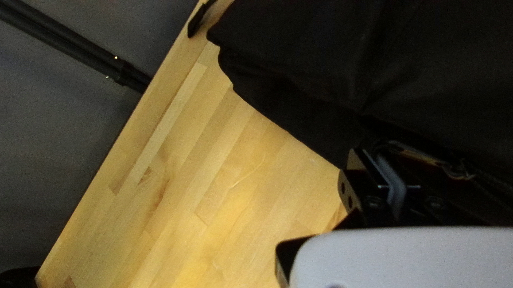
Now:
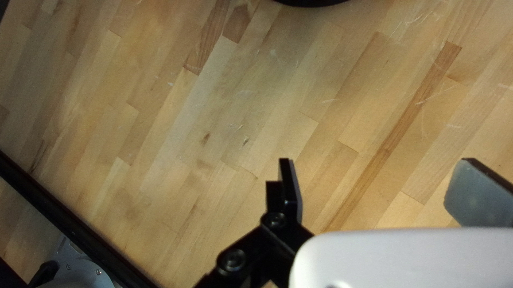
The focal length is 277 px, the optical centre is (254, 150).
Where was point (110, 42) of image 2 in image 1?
[194, 229]
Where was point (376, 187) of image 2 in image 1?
out of view
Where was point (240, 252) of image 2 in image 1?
on the gripper
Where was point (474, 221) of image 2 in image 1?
on the gripper
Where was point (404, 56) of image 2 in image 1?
out of view
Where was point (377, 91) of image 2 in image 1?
out of view
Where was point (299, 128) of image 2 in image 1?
out of view
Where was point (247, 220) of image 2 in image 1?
out of view
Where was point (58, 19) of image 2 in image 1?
[143, 190]
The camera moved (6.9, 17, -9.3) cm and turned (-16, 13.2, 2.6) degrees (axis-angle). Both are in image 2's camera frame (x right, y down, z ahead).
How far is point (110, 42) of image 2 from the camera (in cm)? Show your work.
Same point in image 1: (194, 229)
Lens distortion: small
Corrected for the turn = (194, 229) rotated by (16, -13.2, -2.6) degrees = (128, 156)
Shift in y = 156 − 42 = 114 px
Pixels from centre = 156 − 150 = 6 px
Depth = (focal length × move down − pixels from centre × move ahead) ÷ shift = (277 × 17 − 6 × (-9.3)) ÷ 114 = (4709 − (-55.8)) ÷ 114 = 4764.8 ÷ 114 = 41.8 cm
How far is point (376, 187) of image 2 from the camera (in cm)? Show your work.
Same point in image 1: out of view, so can't triangulate
Depth by eye ≈ 31.2 cm
